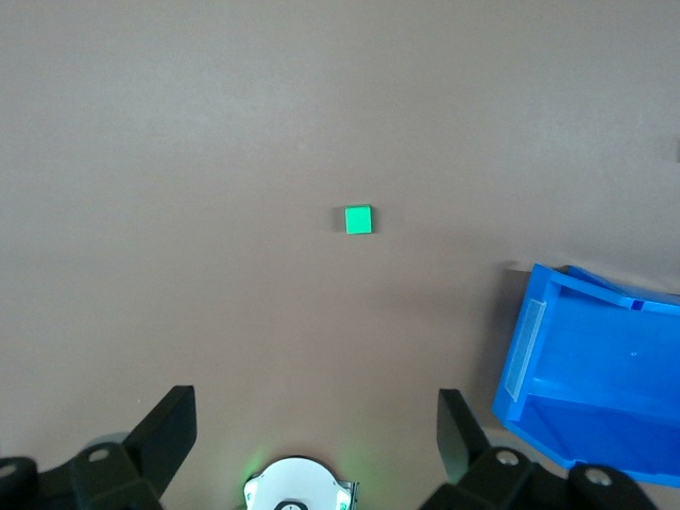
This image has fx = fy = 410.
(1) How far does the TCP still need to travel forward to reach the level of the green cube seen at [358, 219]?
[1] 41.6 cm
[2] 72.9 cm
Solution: [1] 41.6 cm
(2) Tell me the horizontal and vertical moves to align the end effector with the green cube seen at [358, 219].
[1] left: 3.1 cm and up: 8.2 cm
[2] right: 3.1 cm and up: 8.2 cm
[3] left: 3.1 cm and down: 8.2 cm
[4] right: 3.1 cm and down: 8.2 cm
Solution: [2] right: 3.1 cm and up: 8.2 cm
